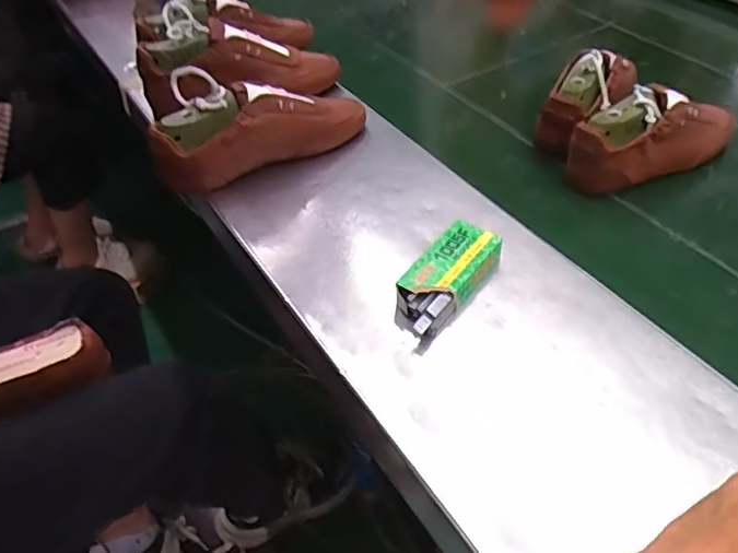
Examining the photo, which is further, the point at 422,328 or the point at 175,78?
the point at 175,78

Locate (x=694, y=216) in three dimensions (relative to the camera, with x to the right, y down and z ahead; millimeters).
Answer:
(356, -65, 674)

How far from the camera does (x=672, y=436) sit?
1.521 feet

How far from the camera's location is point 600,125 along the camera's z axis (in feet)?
2.219

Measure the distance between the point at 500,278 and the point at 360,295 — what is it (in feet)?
0.436

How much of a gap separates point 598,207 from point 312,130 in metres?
0.337

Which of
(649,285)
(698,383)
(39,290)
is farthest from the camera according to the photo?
(39,290)

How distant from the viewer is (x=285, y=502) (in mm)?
1073

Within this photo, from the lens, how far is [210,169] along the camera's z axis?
65.4cm

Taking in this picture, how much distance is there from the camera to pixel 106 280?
3.151ft

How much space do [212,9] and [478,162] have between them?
0.410 meters

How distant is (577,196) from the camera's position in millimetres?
720

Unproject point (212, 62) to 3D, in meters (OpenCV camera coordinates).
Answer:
(-0.187, -0.255, 0.722)

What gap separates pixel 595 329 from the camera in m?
0.527

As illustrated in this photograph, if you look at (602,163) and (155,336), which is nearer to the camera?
(602,163)

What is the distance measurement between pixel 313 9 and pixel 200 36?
35.2 centimetres

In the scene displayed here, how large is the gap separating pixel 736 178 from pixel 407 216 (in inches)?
15.90

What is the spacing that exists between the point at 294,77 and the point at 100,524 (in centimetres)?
58.8

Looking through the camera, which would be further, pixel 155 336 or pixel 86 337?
pixel 155 336

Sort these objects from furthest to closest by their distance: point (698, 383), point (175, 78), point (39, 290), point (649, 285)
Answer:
point (39, 290) > point (175, 78) > point (649, 285) > point (698, 383)

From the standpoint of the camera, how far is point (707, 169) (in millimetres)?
745

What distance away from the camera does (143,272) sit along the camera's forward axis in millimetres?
1462

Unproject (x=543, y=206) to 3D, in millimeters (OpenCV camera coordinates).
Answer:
(205, -83, 719)
